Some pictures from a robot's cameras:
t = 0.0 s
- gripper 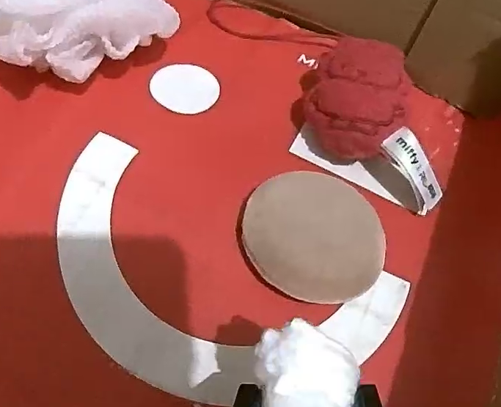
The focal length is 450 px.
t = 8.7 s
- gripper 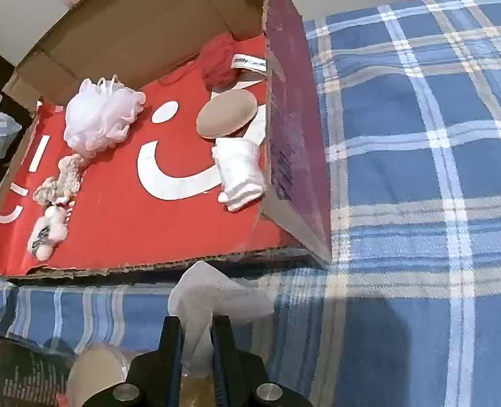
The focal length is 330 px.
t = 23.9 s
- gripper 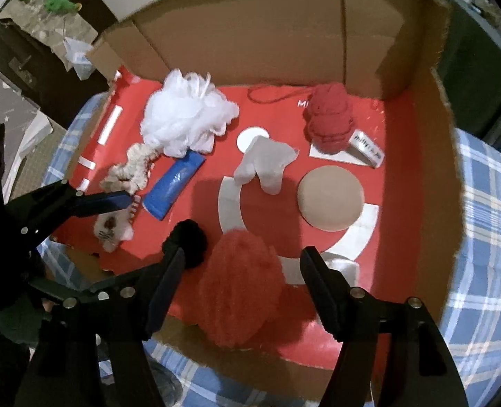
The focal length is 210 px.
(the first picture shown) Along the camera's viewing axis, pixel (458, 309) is 14.9 centimetres out.
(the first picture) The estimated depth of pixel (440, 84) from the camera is 22.1 centimetres.
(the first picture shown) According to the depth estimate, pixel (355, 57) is 19.1 centimetres from the camera.
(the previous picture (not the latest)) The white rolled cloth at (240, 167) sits 20.4 centimetres from the camera.
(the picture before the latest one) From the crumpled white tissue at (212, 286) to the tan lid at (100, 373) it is 5.7 centimetres.
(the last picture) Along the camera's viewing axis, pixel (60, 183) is 13.3 centimetres out.
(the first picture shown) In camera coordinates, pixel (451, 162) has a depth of 20.5 centimetres.
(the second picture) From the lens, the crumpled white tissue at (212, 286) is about 12.8 centimetres away.
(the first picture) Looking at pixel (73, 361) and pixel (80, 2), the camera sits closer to pixel (73, 361).
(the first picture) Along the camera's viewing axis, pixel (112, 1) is 16.1 centimetres out.
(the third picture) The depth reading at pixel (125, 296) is 6.7 centimetres.
